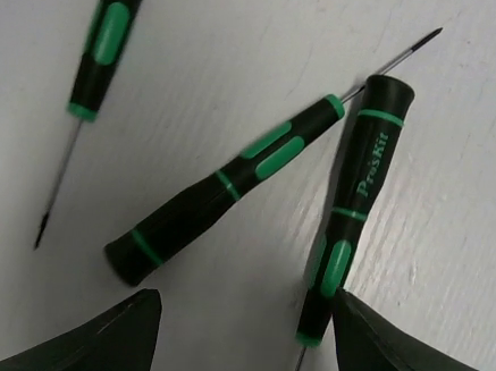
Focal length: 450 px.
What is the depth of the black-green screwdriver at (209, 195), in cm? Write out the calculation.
Real size ≈ 9.9 cm
Edges: (115, 270), (336, 96)
Size in the image = √((336 − 115)² + (270 − 96)²) = 281 px
Distance = focal length × real size / size in the image = 450 × 9.9 / 281 = 15.9 cm
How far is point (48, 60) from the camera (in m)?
0.16
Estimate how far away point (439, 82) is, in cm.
16.7
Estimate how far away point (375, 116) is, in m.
0.15
